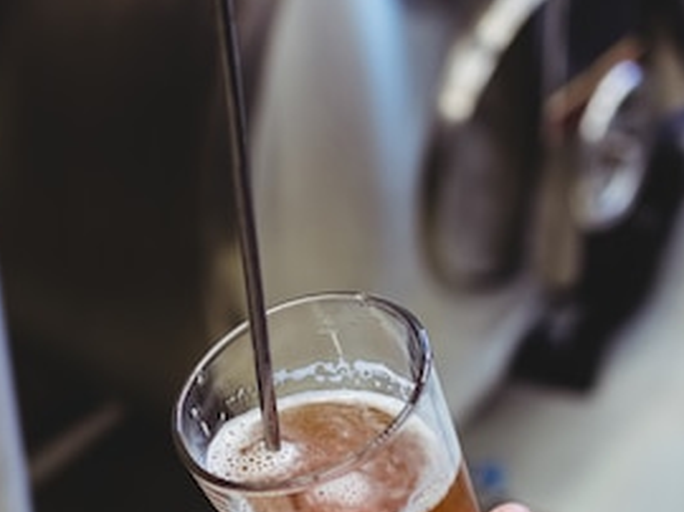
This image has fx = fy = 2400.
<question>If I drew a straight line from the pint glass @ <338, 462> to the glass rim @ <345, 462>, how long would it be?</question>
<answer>1.7 cm</answer>
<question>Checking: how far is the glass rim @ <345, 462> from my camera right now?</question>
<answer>74.0 cm</answer>
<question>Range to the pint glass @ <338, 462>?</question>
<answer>75.7 cm</answer>
